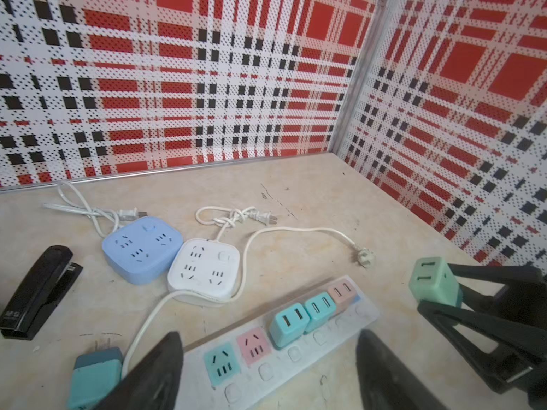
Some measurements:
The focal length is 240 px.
If the green plug were pushed directly away from the centre of the photo, which way would it move in the image, left or right?
a) left
b) right
b
If you flipped this picture across its vertical axis, on which side of the green plug would the strip be: right or left?
a) right
b) left
a
Towing the green plug and the strip away from the lens together, is the strip the trailing one?
a) yes
b) no
b
Does reaching the strip with the camera take a longer move than reaching the green plug?
a) yes
b) no
a
